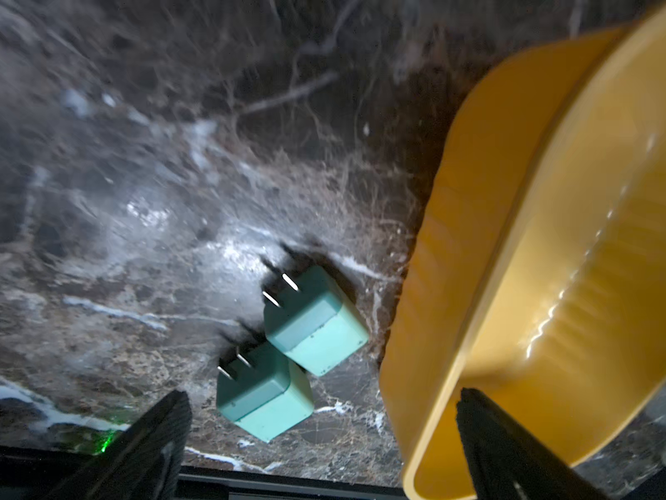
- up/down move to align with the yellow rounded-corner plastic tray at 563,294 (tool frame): 4 centimeters down
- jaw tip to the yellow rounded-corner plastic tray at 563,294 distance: 22 centimeters
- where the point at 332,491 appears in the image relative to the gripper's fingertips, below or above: below
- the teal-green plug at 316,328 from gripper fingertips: 5 centimeters
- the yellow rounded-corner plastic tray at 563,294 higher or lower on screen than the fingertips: higher
